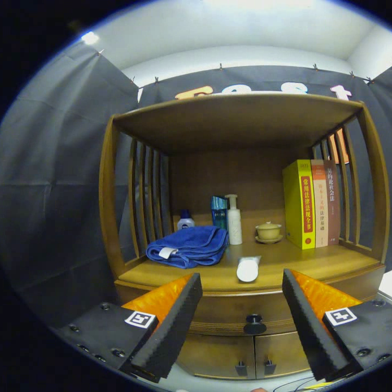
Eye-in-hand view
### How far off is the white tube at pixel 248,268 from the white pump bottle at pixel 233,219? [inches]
The Euclidean distance from the white pump bottle at pixel 233,219 to the white tube at pixel 248,268 measures 11.8 in.

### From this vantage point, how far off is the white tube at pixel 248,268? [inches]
Along the camera's viewing axis, the white tube at pixel 248,268 is 10.1 in out.

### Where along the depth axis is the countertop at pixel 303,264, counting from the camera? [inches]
The camera's distance to the countertop at pixel 303,264 comes out to 11.2 in.

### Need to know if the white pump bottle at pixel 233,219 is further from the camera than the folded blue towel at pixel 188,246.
yes

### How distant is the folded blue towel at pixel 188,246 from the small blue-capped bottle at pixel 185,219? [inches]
The folded blue towel at pixel 188,246 lies at a distance from the small blue-capped bottle at pixel 185,219 of about 8.5 in.

